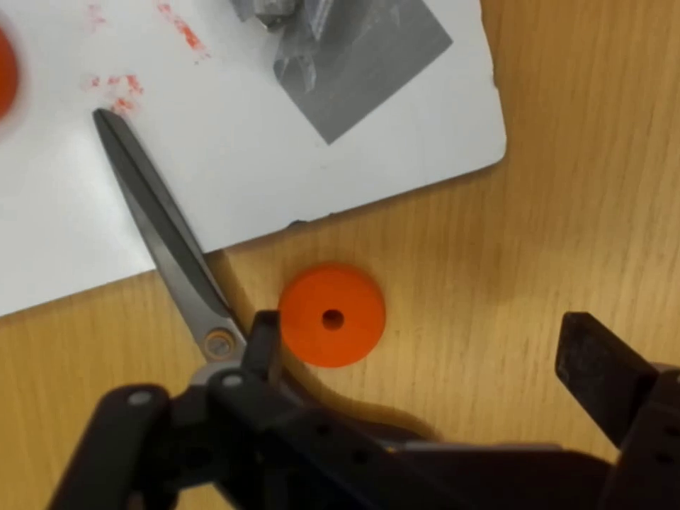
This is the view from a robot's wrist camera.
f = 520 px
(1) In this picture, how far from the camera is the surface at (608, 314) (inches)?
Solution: 7.2 inches
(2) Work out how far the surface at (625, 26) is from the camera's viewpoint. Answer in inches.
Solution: 6.1 inches
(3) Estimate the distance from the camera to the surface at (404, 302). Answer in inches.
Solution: 7.1 inches
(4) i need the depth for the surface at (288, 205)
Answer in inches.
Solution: 6.4 inches
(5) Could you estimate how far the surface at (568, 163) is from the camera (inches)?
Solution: 6.6 inches
